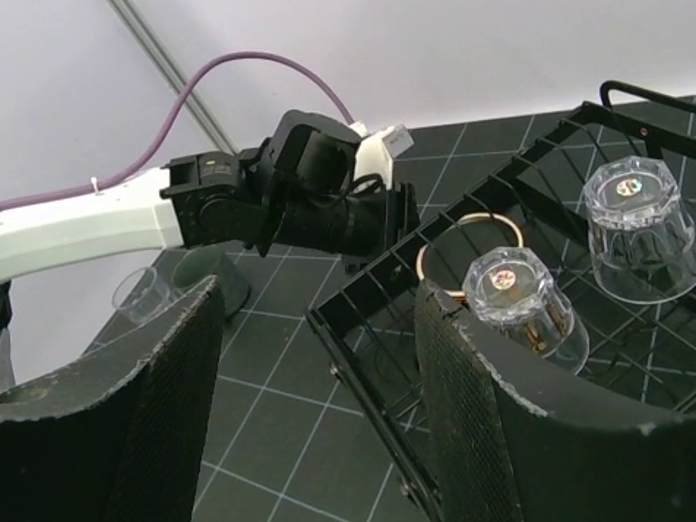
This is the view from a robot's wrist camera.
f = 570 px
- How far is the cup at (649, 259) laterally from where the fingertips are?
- Right: 7 in
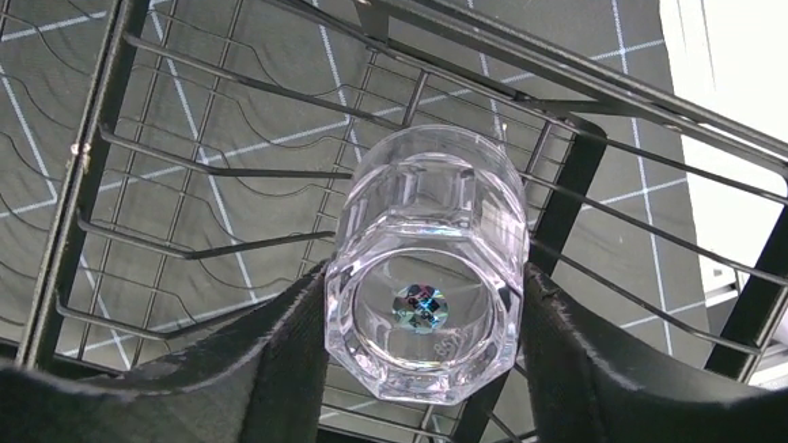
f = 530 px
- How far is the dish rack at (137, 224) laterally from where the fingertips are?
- Left: 8 in
